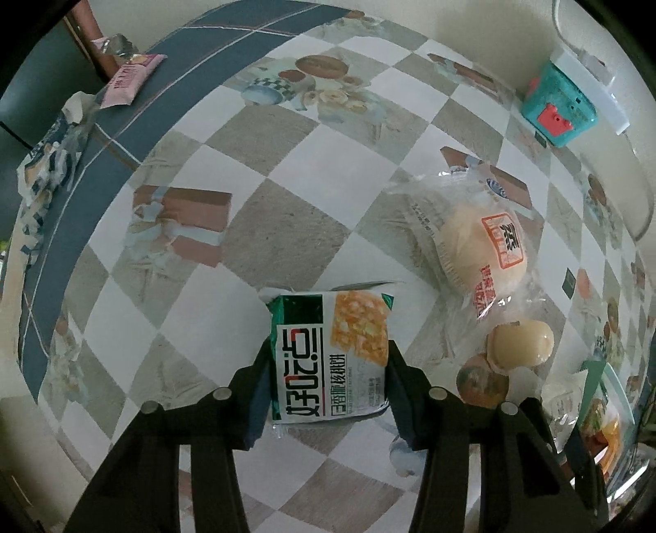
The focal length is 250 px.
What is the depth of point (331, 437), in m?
0.129
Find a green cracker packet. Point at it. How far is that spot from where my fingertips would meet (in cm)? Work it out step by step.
Where the fingertips would meet: at (326, 347), depth ≈ 13.1 cm
Green cracker packet: at (330, 352), depth ≈ 9.9 cm
Forward = object depth − fingertip depth = 9.9 − 13.1 = -3.2 cm
Right of the fingertips ≈ 0.2 cm
Down from the fingertips ≈ -0.6 cm
Distance = √(forward² + right² + down²) = √((-3.2)² + 0.2² + (-0.6)²) = 3.3 cm
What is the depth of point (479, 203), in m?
0.114
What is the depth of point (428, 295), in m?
0.144
